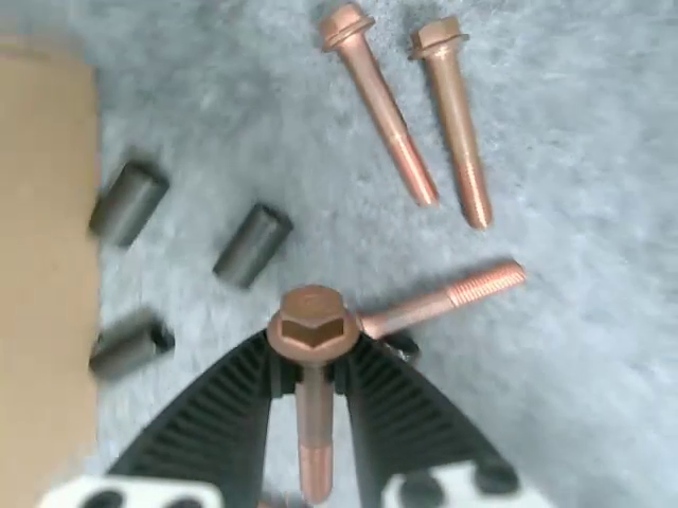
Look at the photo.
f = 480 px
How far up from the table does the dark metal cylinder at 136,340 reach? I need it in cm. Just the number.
1.5
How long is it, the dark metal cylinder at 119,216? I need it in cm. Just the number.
3.6
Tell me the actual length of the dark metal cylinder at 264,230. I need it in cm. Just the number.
3.6
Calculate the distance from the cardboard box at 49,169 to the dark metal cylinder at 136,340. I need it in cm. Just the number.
7.8
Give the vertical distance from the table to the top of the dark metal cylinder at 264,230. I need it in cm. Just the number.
1.5
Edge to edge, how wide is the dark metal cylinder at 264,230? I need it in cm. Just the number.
1.7
